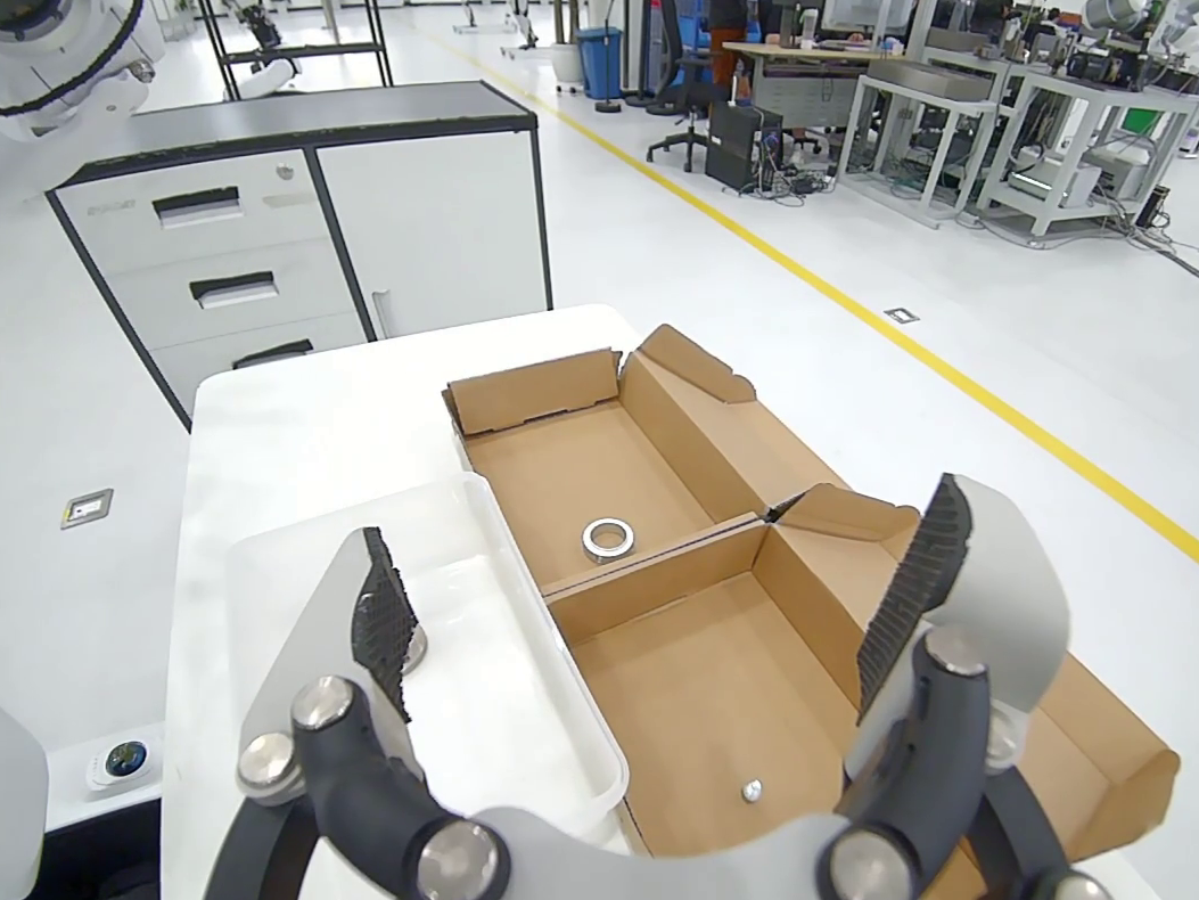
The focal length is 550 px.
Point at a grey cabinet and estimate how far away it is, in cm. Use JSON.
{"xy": [309, 210], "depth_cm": 91.7}
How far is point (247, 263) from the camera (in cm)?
93.2
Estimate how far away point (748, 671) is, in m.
0.466
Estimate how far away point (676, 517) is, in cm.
58.4
